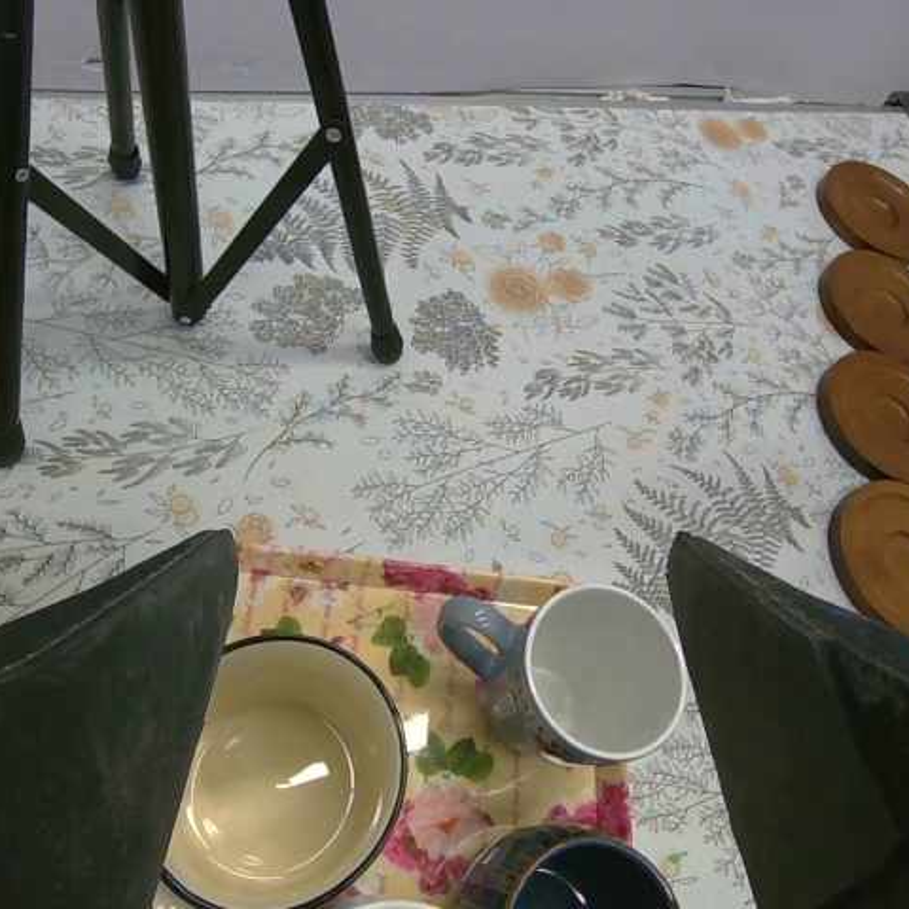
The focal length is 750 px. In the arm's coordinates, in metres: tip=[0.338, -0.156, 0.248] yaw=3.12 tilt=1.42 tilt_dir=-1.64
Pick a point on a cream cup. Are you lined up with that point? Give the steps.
Cream cup: pixel (292, 800)
Going straight down, the gripper lands at: (326, 741)
Offset right in the picture ~ -0.012 m
Offset up in the picture ~ -0.023 m
Picture right, in the arm's axes = (cos(yaw), sin(yaw)) = (cos(3.12), sin(3.12)) = (-1.000, 0.022)
Picture up, in the arm's axes = (-sin(yaw), cos(yaw)) = (-0.022, -1.000)
Move = offset right * picture right + offset up * picture up = -0.012 * (-1.000, 0.022) + (-0.023) * (-0.022, -1.000) = (0.013, 0.023) m
New position = tip + move = (0.338, -0.156) + (0.013, 0.023) = (0.351, -0.133) m
Length of the move = sqrt(0.013**2 + 0.023**2) = 0.026 m
Lined up (within 0.02 m)? 0.026 >= 0.02, so no
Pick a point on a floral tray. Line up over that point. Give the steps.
Floral tray: pixel (472, 790)
Going straight down, the gripper lands at: (326, 741)
Offset right in the picture ~ 0.069 m
Offset up in the picture ~ -0.017 m
Picture right, in the arm's axes = (cos(yaw), sin(yaw)) = (cos(3.12), sin(3.12)) = (-1.000, 0.022)
Picture up, in the arm's axes = (-sin(yaw), cos(yaw)) = (-0.022, -1.000)
Move = offset right * picture right + offset up * picture up = 0.069 * (-1.000, 0.022) + (-0.017) * (-0.022, -1.000) = (-0.069, 0.019) m
New position = tip + move = (0.338, -0.156) + (-0.069, 0.019) = (0.269, -0.137) m
Length of the move = sqrt((-0.069)**2 + 0.019**2) = 0.072 m
Already lined up (within 0.02 m)? 0.072 >= 0.02, so no
